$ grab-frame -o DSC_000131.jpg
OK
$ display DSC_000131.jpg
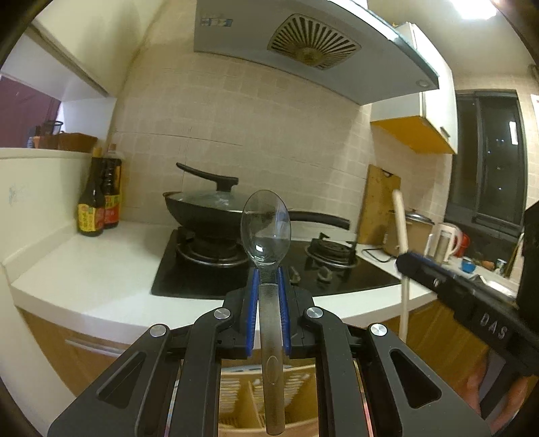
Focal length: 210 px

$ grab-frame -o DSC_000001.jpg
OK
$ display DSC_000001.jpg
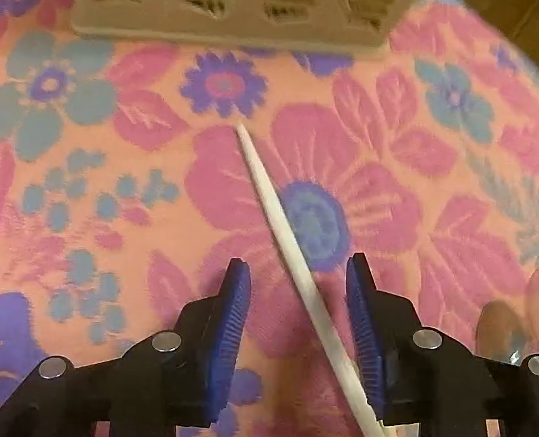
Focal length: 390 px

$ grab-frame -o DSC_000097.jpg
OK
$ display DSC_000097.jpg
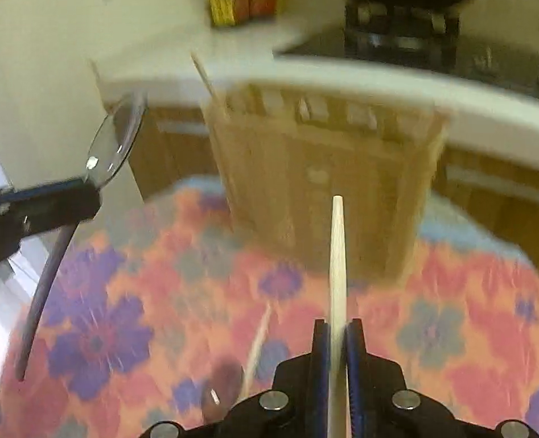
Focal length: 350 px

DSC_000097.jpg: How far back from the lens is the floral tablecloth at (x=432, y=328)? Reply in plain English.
I'd say 0.256m.
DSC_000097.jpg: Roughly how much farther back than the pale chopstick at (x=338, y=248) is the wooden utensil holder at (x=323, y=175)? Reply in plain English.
0.106m, approximately.
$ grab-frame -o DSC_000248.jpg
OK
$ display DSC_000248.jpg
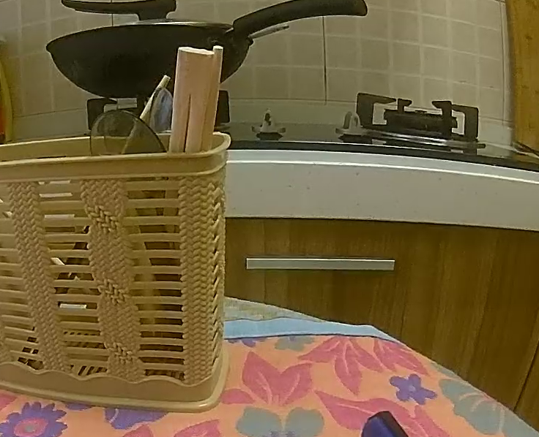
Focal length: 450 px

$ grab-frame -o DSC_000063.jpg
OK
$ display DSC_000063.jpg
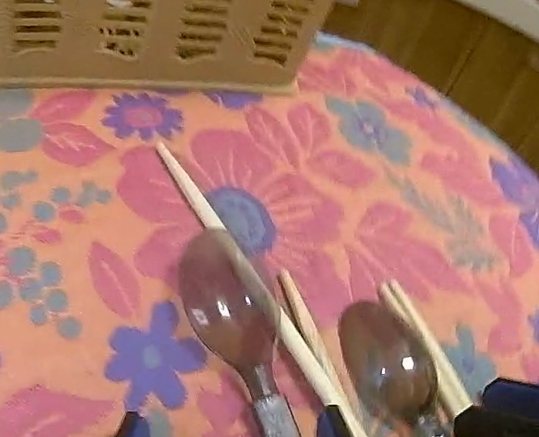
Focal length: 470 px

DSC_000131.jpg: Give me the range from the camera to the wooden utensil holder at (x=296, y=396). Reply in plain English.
Depth: 0.213m.
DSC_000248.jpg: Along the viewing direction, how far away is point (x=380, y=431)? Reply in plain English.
Estimated at 0.096m.
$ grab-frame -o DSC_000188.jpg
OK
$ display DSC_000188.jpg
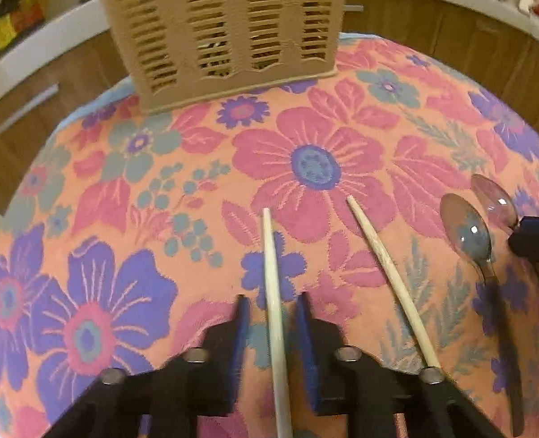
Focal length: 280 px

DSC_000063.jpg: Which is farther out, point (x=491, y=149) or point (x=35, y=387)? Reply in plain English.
Point (x=491, y=149) is the more distant one.
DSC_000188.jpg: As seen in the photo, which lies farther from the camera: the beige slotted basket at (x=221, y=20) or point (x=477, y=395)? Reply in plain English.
It would be the beige slotted basket at (x=221, y=20).
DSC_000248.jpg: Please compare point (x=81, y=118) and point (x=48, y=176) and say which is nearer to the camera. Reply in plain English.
point (x=48, y=176)
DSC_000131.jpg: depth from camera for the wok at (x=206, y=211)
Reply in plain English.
About 0.421m from the camera.
